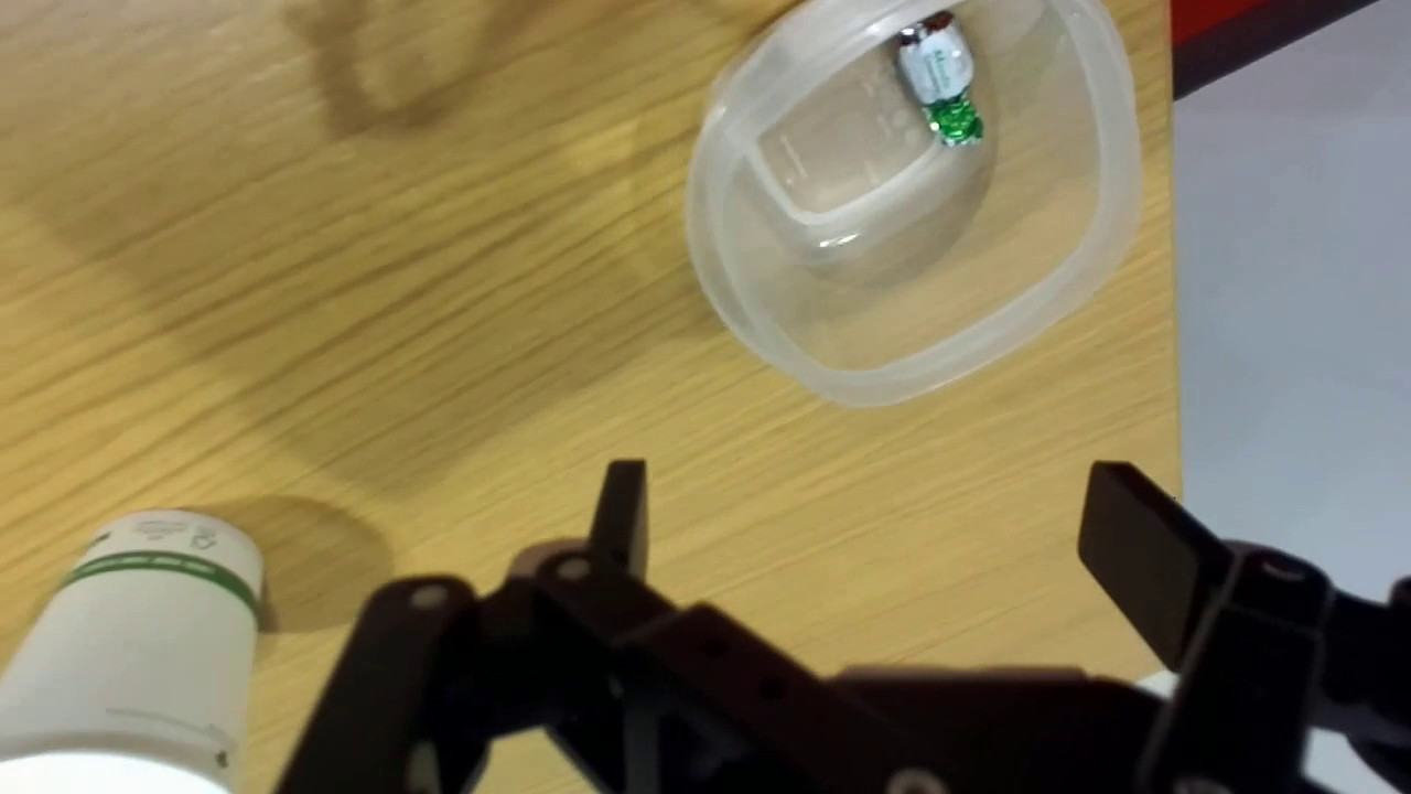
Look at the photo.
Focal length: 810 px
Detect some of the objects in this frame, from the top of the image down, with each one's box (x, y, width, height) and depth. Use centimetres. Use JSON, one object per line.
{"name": "clear plastic container", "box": [686, 0, 455, 406], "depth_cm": 31.1}
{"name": "green wrapped candy", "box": [897, 12, 87, 134], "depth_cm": 24.7}
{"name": "white paper cup", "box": [0, 511, 262, 283], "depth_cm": 25.9}

